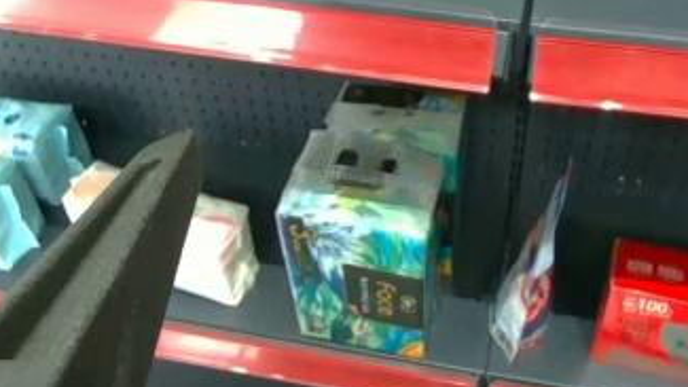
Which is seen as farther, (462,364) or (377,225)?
(462,364)

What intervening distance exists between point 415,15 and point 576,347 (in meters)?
0.436

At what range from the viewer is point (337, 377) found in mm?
717

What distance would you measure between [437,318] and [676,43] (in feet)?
1.389

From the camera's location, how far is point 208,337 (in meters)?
0.738

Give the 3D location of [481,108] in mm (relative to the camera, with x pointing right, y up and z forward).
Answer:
(152, 92, 745)

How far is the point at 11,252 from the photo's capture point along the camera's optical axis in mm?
814

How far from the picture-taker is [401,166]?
2.049 feet

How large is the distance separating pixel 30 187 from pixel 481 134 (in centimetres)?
53.6

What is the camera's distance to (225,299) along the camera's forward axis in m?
0.750

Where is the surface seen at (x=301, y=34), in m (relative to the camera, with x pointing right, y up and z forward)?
(-0.026, 0.100, 0.443)

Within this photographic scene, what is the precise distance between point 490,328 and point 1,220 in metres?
0.542

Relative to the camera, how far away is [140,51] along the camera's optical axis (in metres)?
0.850

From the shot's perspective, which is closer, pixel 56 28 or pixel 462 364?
pixel 56 28

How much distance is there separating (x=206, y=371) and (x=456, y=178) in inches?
25.04

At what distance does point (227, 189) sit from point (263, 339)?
0.872 ft

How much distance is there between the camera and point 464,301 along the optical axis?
0.752 metres

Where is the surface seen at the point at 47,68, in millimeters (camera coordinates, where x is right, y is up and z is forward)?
(-370, 157, 913)

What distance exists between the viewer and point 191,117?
0.902 metres

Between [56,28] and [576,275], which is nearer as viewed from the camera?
[56,28]

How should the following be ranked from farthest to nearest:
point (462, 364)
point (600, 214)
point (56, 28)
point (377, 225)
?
1. point (600, 214)
2. point (462, 364)
3. point (377, 225)
4. point (56, 28)

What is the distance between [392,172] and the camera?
619 millimetres

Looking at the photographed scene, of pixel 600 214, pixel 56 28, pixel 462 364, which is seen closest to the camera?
pixel 56 28
